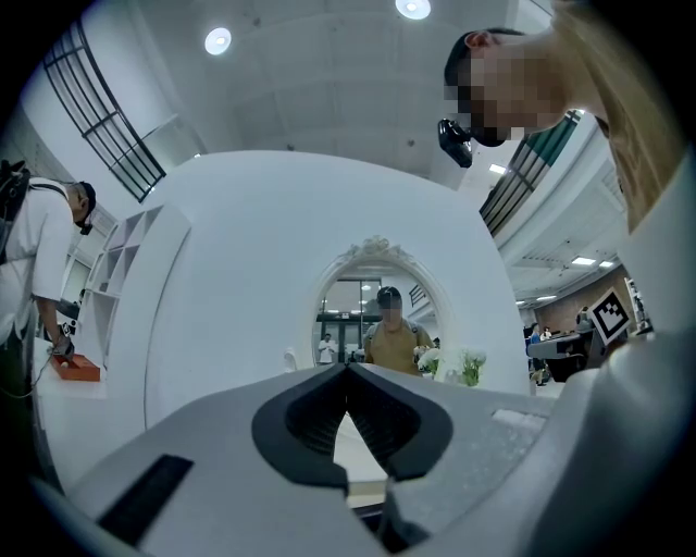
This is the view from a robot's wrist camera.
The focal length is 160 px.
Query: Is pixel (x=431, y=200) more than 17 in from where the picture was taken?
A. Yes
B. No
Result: A. Yes
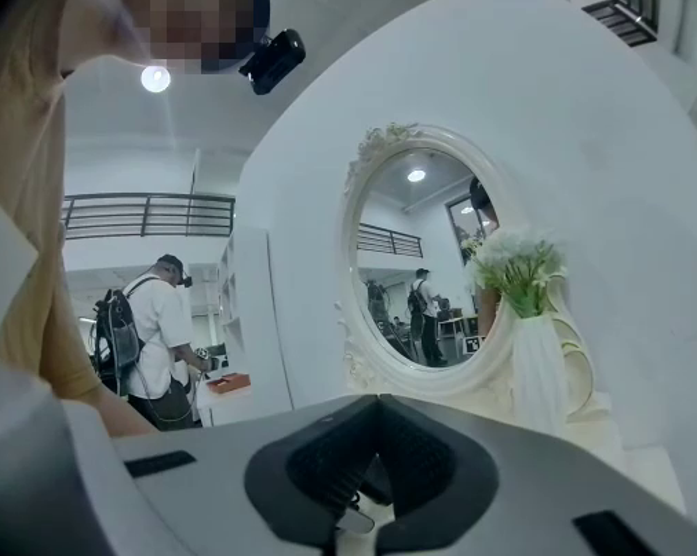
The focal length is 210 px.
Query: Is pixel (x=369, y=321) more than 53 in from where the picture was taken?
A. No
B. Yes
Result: A. No
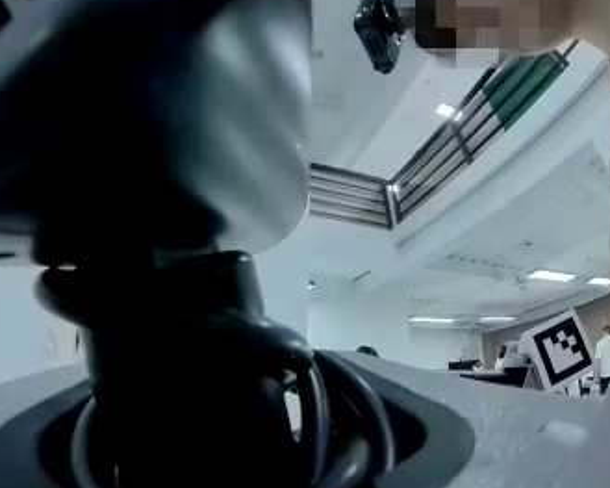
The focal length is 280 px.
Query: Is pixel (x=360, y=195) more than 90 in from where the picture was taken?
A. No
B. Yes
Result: B. Yes
